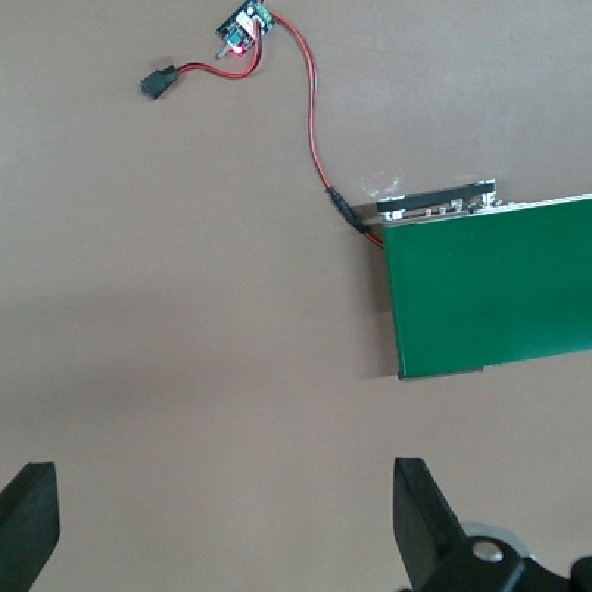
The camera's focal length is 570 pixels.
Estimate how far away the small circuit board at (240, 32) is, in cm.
56.1
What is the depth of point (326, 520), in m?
0.656
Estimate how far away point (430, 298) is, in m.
0.543
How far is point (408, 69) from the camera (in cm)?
57.7
